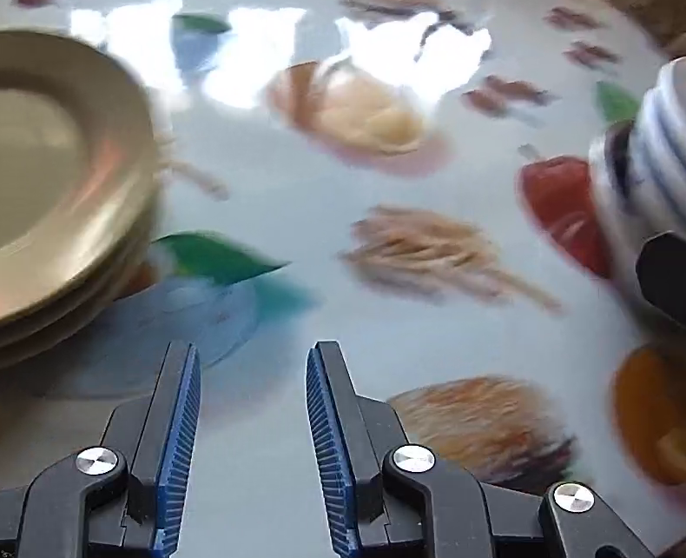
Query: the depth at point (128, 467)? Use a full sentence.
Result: The depth of point (128, 467) is 8.0 centimeters.
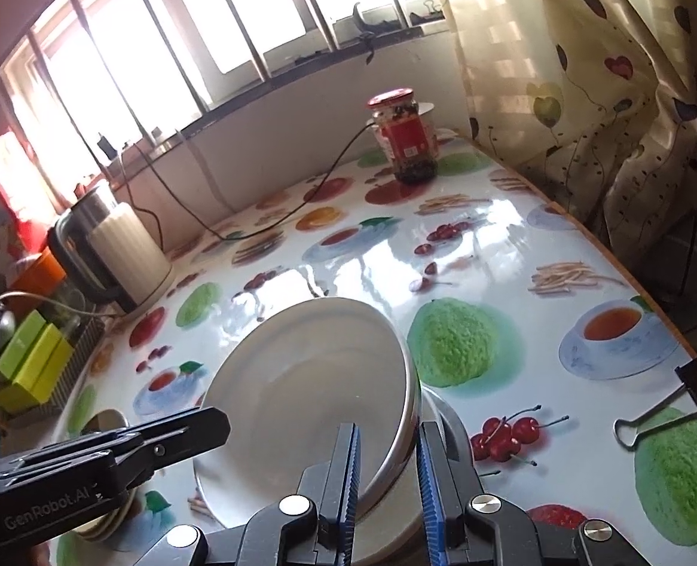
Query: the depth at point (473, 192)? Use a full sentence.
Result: The depth of point (473, 192) is 43.7 centimeters.
